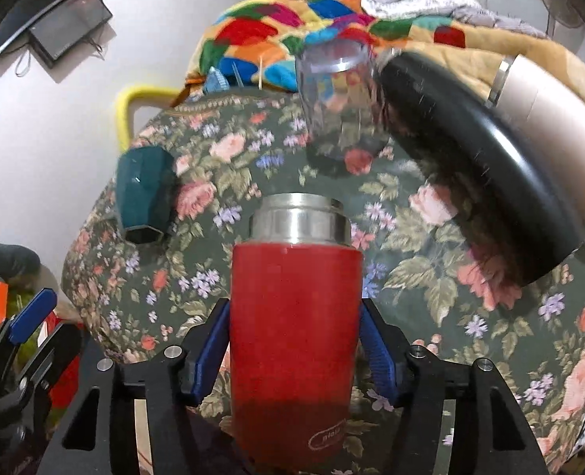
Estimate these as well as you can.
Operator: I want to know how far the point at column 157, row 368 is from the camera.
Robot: about 2.4 inches
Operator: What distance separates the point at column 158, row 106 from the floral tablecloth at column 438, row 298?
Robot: about 60.6 inches
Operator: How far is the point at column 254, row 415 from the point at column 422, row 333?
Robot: about 4.2 inches
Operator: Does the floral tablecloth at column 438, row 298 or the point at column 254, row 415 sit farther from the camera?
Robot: the floral tablecloth at column 438, row 298
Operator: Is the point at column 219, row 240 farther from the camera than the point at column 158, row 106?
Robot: no
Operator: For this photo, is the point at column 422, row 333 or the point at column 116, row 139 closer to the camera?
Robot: the point at column 422, row 333
